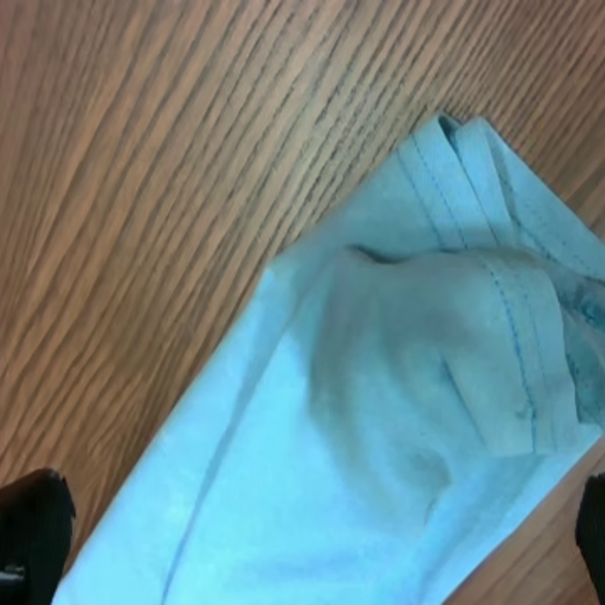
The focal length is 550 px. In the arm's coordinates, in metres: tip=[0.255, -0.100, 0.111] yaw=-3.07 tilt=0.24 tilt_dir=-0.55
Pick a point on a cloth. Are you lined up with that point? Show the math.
Cloth: pixel (451, 338)
Spot straight below the gripper: (377, 336)
Offset right in the picture ≈ 0.022 m
Offset up in the picture ≈ 0.005 m
Picture right, in the arm's axes = (cos(yaw), sin(yaw)) = (cos(-3.07), sin(-3.07)) = (-0.997, -0.072)
Picture up, in the arm's axes = (-sin(yaw), cos(yaw)) = (0.072, -0.997)
Move = offset right · picture right + offset up · picture up = 0.022 · (-0.997, -0.072) + 0.005 · (0.072, -0.997) = (-0.022, -0.007) m
Goal = tip + move = (0.255, -0.100) + (-0.022, -0.007) = (0.233, -0.107) m
Length of the move = √((-0.022)² + (-0.007)²) = 0.023 m
Lined up (within 0.02 m)? 0.023 ≥ 0.02, so no
